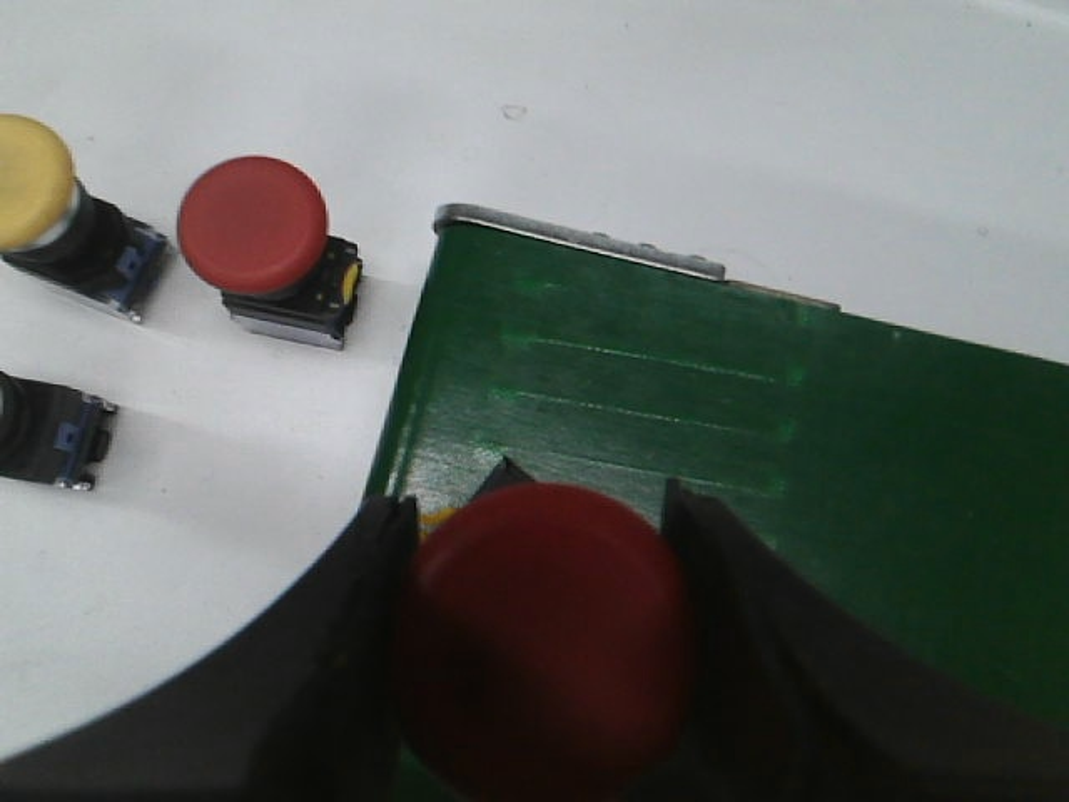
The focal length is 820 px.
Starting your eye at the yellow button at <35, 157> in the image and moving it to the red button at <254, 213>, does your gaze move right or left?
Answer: right
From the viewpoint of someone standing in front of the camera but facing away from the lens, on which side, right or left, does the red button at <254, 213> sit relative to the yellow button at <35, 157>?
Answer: right
